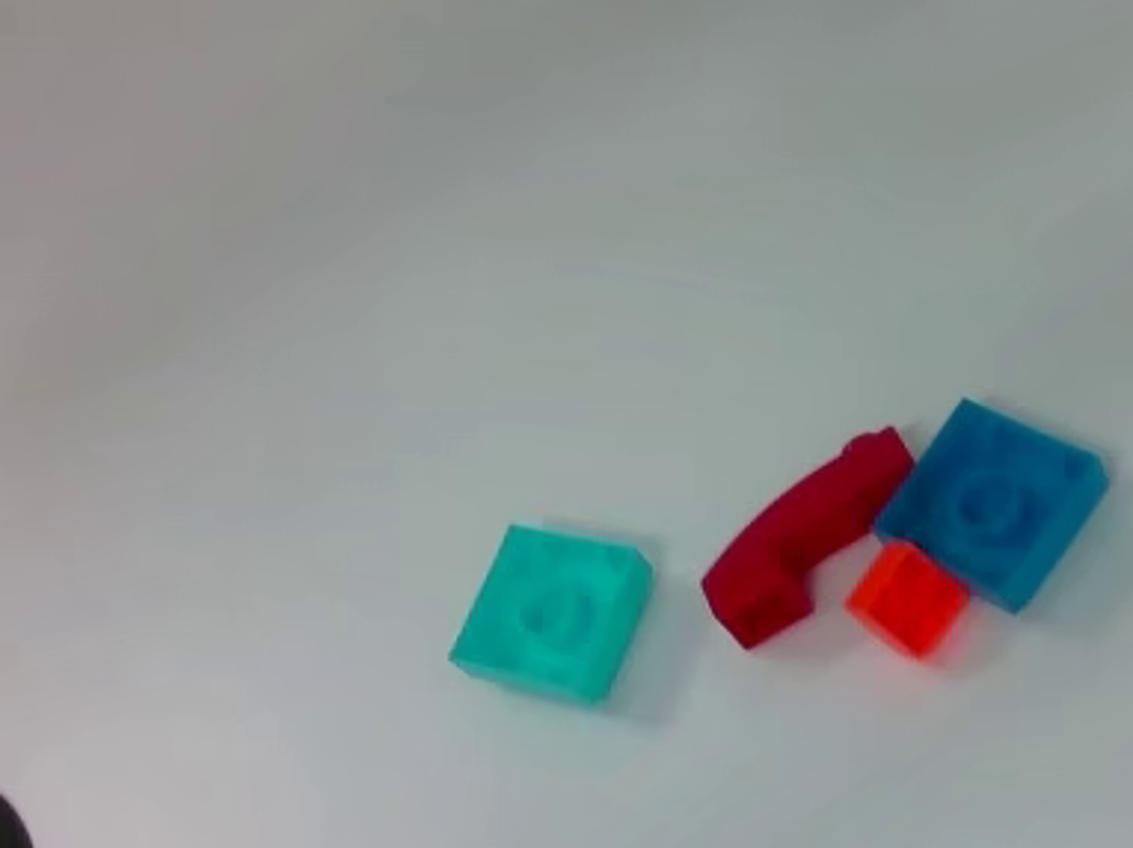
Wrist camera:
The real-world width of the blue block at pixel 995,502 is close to 33 mm.
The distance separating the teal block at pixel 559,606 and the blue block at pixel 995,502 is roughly 91 mm.
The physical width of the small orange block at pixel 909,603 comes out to 18 mm.
